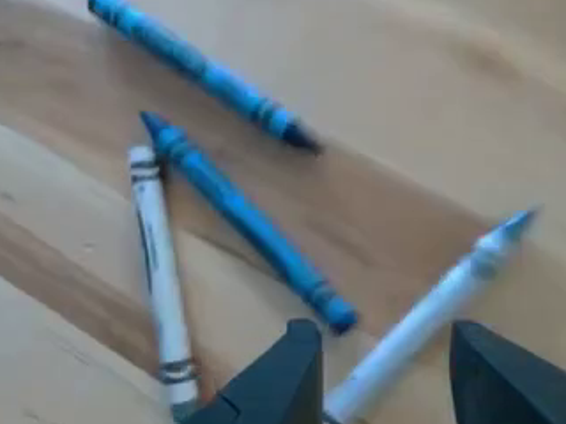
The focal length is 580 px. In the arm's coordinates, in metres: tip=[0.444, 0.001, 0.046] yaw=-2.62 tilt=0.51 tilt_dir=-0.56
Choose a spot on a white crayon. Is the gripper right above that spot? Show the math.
White crayon: at (382, 366)
Spot straight below the gripper: (425, 328)
Offset right in the image: about -0.012 m
Offset up in the image: about -0.011 m
Image right, in the arm's axes = (cos(yaw), sin(yaw)) = (cos(-2.62), sin(-2.62)) = (-0.867, -0.498)
Image up, in the arm's axes = (-sin(yaw), cos(yaw)) = (0.498, -0.867)
Move = offset right * image right + offset up * image up = -0.012 * (-0.867, -0.498) + (-0.011) * (0.498, -0.867) = (0.005, 0.016) m
Goal = tip + move = (0.444, 0.001) + (0.005, 0.016) = (0.449, 0.017) m
Length of the move = sqrt(0.005^2 + 0.016^2) = 0.017 m
Lined up (within 0.02 m)? 0.017 < 0.02, so yes
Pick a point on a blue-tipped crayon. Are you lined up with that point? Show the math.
Blue-tipped crayon: at (174, 147)
Spot straight below the gripper: (425, 328)
Offset right in the image: about -0.074 m
Offset up in the image: about 0.053 m
Image right, in the arm's axes = (cos(yaw), sin(yaw)) = (cos(-2.62), sin(-2.62)) = (-0.867, -0.498)
Image up, in the arm's axes = (-sin(yaw), cos(yaw)) = (0.498, -0.867)
Move = offset right * image right + offset up * image up = -0.074 * (-0.867, -0.498) + 0.053 * (0.498, -0.867) = (0.091, -0.009) m
Goal = tip + move = (0.444, 0.001) + (0.091, -0.009) = (0.535, -0.008) m
Length of the move = sqrt(0.091^2 + (-0.009)^2) = 0.091 m
Lined up (within 0.02 m)? 0.091 >= 0.02, so no
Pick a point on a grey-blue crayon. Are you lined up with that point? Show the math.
Grey-blue crayon: at (110, 7)
Spot straight below the gripper: (425, 328)
Offset right in the image: about -0.097 m
Offset up in the image: about 0.100 m
Image right, in the arm's axes = (cos(yaw), sin(yaw)) = (cos(-2.62), sin(-2.62)) = (-0.867, -0.498)
Image up, in the arm's axes = (-sin(yaw), cos(yaw)) = (0.498, -0.867)
Move = offset right * image right + offset up * image up = -0.097 * (-0.867, -0.498) + 0.100 * (0.498, -0.867) = (0.134, -0.038) m
Goal = tip + move = (0.444, 0.001) + (0.134, -0.038) = (0.578, -0.037) m
Length of the move = sqrt(0.134^2 + (-0.038)^2) = 0.139 m
Lined up (within 0.02 m)? 0.139 >= 0.02, so no
